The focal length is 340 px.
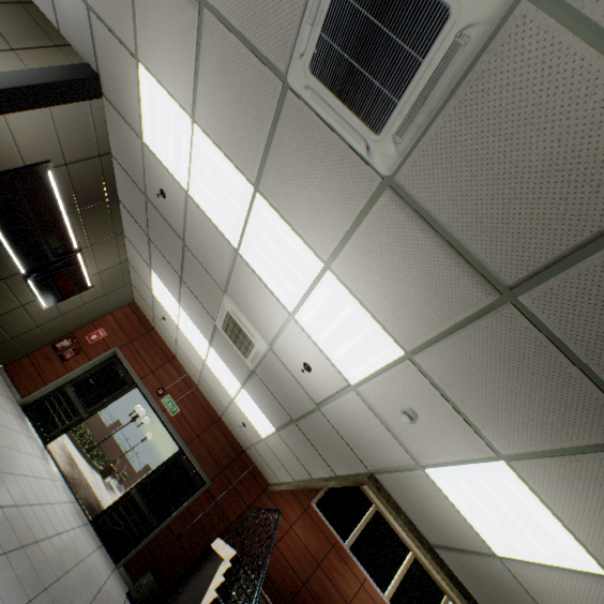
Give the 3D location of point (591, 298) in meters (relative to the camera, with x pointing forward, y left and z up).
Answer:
(1.74, -1.42, 0.02)

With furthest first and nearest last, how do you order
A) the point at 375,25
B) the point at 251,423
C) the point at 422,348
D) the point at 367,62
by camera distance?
the point at 251,423, the point at 422,348, the point at 367,62, the point at 375,25

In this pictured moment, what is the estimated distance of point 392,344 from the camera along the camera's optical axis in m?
2.90

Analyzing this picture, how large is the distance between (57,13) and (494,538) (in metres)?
7.74

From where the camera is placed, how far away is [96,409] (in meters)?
8.11

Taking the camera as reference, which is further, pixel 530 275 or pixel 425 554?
pixel 425 554

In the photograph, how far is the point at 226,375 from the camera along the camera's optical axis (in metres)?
6.63

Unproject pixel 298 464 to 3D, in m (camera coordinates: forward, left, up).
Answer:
(6.15, 0.08, -2.88)

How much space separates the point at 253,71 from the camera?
2496mm

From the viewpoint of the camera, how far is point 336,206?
8.46 feet

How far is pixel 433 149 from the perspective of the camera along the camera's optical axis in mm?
1899

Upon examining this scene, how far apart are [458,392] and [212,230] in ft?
10.3

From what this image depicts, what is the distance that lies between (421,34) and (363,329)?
6.85 feet

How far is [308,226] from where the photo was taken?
290 cm

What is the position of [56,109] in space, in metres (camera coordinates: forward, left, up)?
(4.25, 3.17, 2.48)

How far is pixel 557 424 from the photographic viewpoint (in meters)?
2.21

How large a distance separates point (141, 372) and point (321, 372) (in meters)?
6.41

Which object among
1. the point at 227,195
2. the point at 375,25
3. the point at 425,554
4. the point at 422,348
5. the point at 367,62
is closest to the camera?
the point at 375,25

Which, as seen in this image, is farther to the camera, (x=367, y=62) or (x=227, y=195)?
(x=227, y=195)

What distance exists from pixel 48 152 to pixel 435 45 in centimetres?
520

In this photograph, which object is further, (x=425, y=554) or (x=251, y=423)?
(x=251, y=423)

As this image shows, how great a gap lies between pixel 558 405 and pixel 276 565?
7.94m

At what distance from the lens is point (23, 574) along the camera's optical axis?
332cm
